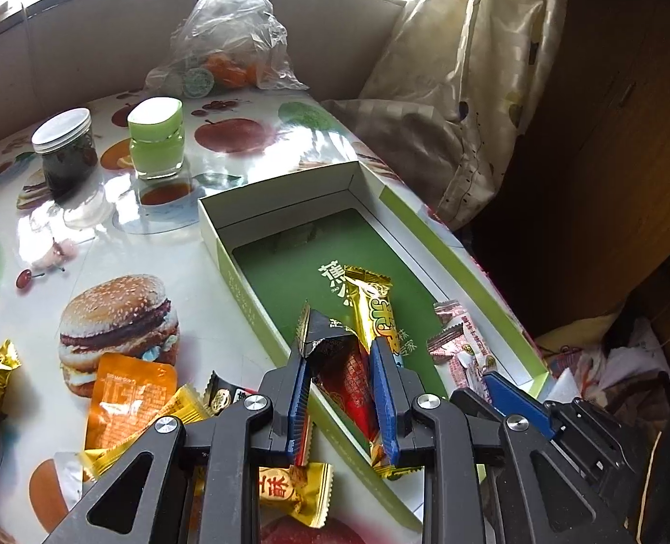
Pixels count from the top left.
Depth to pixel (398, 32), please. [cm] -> 48.7 centimetres.
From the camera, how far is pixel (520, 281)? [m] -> It's 0.854 metres away.
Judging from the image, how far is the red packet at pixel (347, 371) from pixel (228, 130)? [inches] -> It comes to 12.2 inches.
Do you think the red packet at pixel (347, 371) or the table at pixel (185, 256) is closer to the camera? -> The red packet sits closer.
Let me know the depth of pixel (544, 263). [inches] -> It's 29.8 inches away.
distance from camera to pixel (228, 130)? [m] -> Roughly 0.302 metres.
